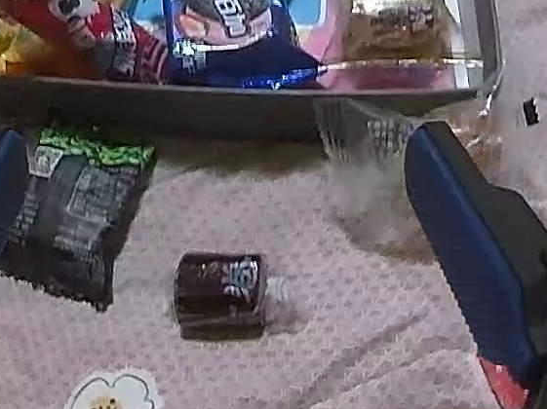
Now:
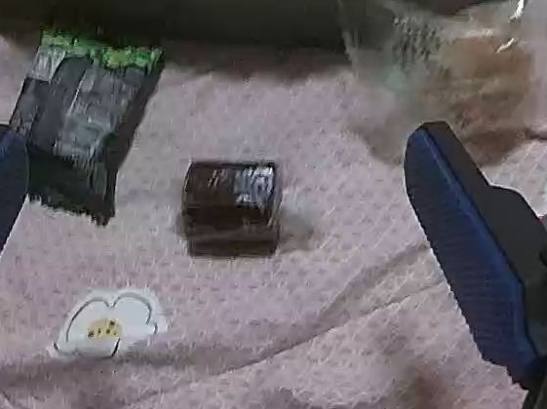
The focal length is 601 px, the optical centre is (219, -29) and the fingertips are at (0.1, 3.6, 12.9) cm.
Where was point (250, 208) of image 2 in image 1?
[237, 297]
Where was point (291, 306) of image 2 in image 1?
[277, 384]
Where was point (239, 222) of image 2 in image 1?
[227, 310]
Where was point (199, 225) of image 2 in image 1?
[190, 312]
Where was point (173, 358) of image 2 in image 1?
out of view
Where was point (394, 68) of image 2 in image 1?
[370, 165]
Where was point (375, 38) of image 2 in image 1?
[351, 138]
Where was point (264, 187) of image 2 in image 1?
[250, 278]
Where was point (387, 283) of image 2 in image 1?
[367, 362]
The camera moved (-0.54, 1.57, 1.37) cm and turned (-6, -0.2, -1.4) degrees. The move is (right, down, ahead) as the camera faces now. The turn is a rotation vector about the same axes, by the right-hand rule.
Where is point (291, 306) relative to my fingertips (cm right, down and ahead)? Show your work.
Match in image 1: (277, 384)
Lens distortion: significant, but it mostly cancels in the depth
Without the rotation = (277, 384) rotated by (6, 0.2, 1.4) degrees = (267, 299)
Parallax in x = 267 - 291 = -24 px
Pixels from centre = 267 - 219 = 48 px
Depth = (focal length × move right - pixels from centre × move ahead) / parallax = (601 × (-0.54) - 48 × 1.37) / (-24) = (-324.54 - 65.76) / (-24) = -390.3 / (-24) = 16.3 cm
Right of the camera ≈ 2.2 cm
Down from the camera ≈ 10.3 cm
Offset = (right, down, depth) - fingertips = (2.2, 10.3, 16.3) - (0.1, 3.6, 12.9) = (2.1, 6.7, 3.4) cm
Is that point where the fingertips would close? no
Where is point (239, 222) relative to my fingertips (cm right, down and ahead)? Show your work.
Match in image 1: (227, 310)
Lens distortion: too large to triangulate
Estimated depth ≈ 16.9 cm
Right of the camera ≈ 0.6 cm
Down from the camera ≈ 7.5 cm
Offset = (right, down, depth) - fingertips = (0.6, 7.5, 16.9) - (0.1, 3.6, 12.9) = (0.5, 3.9, 4.0) cm
Is that point where the fingertips would close? no
